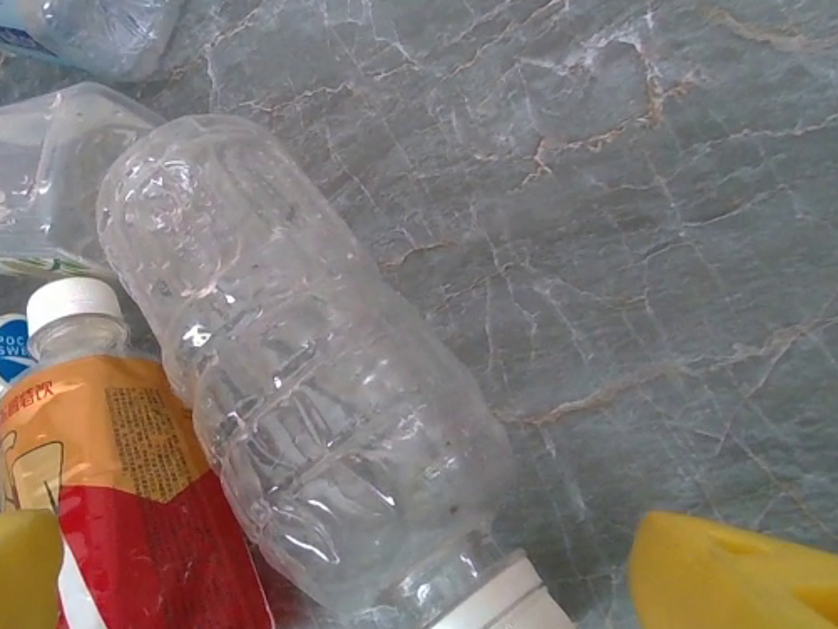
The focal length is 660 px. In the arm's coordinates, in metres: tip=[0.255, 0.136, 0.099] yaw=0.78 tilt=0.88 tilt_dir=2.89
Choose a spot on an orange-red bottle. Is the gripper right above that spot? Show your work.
Orange-red bottle: pixel (131, 537)
Spot straight below the gripper: (462, 525)
Error right in the picture ~ -0.082 m
Error up in the picture ~ -0.005 m
Picture right, in the arm's axes = (cos(yaw), sin(yaw)) = (cos(0.78), sin(0.78)) = (0.711, 0.703)
Picture up, in the arm's axes = (-sin(yaw), cos(yaw)) = (-0.703, 0.711)
Move = error right * picture right + error up * picture up = -0.082 * (0.711, 0.703) + (-0.005) * (-0.703, 0.711) = (-0.055, -0.061) m
Target = tip + move = (0.255, 0.136) + (-0.055, -0.061) = (0.200, 0.075) m
Length of the move = sqrt((-0.055)**2 + (-0.061)**2) = 0.082 m
Lined up (within 0.02 m)? 0.082 >= 0.02, so no
